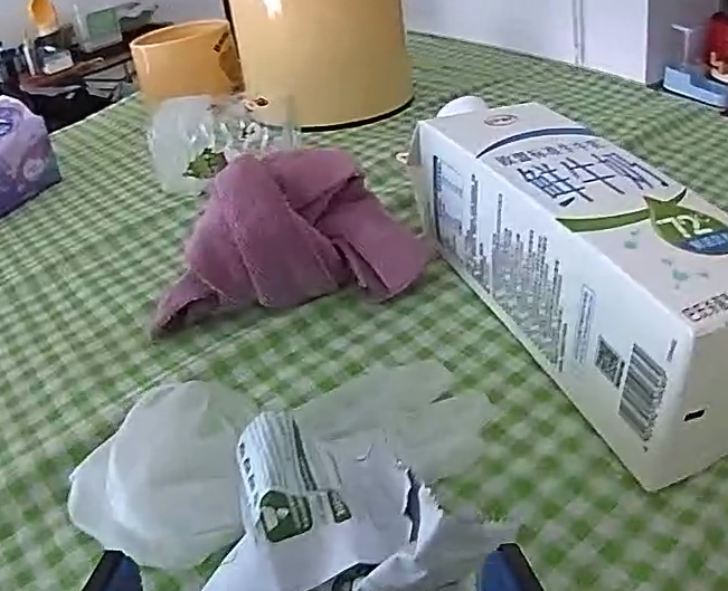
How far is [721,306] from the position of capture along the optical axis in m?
0.197

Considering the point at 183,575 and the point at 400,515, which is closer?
the point at 400,515

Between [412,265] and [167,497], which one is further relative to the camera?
[412,265]

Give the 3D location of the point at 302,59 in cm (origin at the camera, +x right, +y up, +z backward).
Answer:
(-4.5, 18.3, -51.0)

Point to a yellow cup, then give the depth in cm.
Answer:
[185, 62], 58.4 cm

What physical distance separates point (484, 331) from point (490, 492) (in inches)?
3.70

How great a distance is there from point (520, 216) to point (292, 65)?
1.006ft

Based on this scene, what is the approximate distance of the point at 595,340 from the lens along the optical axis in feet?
0.787

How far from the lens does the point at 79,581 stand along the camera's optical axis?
0.214 m

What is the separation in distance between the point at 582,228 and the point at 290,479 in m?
0.135

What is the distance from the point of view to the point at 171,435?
0.737 feet

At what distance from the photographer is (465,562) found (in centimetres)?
18.1

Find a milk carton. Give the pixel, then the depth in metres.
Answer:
(610, 291), 0.225 metres

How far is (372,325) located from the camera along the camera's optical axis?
31.9 centimetres

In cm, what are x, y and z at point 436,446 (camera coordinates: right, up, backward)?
(2.8, -5.6, -25.5)

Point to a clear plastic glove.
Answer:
[207,458]

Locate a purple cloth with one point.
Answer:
(296,235)

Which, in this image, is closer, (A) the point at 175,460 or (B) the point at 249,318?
(A) the point at 175,460

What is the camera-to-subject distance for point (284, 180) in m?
0.318

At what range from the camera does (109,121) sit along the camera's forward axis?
640mm

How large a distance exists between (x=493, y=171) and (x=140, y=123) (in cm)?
43.7
